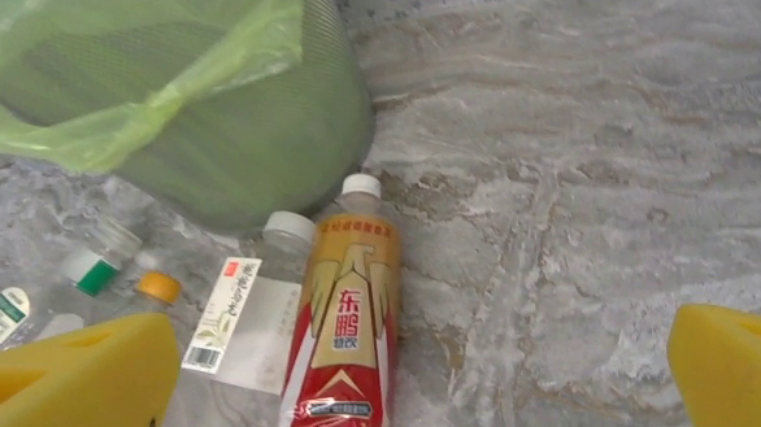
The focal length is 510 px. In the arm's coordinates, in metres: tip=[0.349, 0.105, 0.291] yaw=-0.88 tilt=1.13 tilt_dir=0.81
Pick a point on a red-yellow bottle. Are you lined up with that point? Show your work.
Red-yellow bottle: at (342, 358)
Going straight down, the gripper lands: below the picture
Gap right in the picture ≈ -0.098 m
Gap up in the picture ≈ 0.055 m
Picture right, in the arm's axes = (cos(yaw), sin(yaw)) = (cos(-0.88), sin(-0.88)) = (0.637, -0.771)
Picture up, in the arm's axes = (-sin(yaw), cos(yaw)) = (0.771, 0.637)
Move = gap right × picture right + gap up × picture up = -0.098 × (0.637, -0.771) + 0.055 × (0.771, 0.637) = (-0.020, 0.111) m
Goal = tip + move = (0.349, 0.105) + (-0.020, 0.111) = (0.329, 0.216) m
Length of the move = √((-0.020)² + 0.111²) = 0.113 m
Lined up (within 0.02 m)? 0.113 ≥ 0.02, so no
